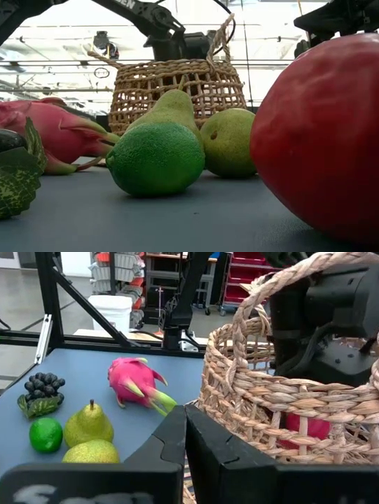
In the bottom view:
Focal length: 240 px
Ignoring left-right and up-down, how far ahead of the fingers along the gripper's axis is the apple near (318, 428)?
3.0 in or so.
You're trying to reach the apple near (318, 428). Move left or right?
From what I can see, right.
